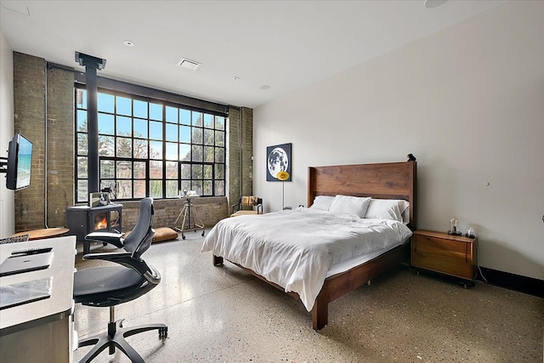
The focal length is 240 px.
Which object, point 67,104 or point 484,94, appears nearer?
point 484,94

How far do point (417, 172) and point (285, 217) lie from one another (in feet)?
6.72

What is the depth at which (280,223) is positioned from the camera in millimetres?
3061

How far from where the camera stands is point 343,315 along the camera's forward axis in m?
2.19

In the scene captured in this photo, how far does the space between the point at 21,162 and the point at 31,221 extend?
2.83m

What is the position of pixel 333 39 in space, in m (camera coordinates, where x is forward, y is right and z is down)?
(3.41, 0.88, -2.04)

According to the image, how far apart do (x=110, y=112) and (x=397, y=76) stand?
17.7 ft

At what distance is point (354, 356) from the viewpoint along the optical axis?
169 cm

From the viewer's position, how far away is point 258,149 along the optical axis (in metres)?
6.54

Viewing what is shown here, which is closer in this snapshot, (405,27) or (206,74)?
(405,27)

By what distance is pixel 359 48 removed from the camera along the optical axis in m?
3.65

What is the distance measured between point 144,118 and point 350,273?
17.1 feet

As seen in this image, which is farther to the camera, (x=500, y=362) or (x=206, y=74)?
(x=206, y=74)

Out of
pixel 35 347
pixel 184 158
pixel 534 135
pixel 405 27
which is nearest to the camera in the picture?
pixel 35 347

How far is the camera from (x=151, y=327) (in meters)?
1.84

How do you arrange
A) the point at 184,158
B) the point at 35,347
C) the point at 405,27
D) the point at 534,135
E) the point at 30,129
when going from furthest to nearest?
the point at 184,158 → the point at 30,129 → the point at 405,27 → the point at 534,135 → the point at 35,347

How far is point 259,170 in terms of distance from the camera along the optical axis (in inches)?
257

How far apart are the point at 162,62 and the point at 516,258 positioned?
222 inches

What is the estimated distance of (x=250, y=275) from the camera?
122 inches

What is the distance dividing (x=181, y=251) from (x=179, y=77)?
10.9 ft

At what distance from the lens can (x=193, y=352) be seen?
1729 mm

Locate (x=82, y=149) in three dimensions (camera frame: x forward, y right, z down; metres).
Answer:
(4.65, -3.69, -0.63)

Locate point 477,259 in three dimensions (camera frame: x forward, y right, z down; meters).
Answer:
(2.92, 2.52, 0.96)
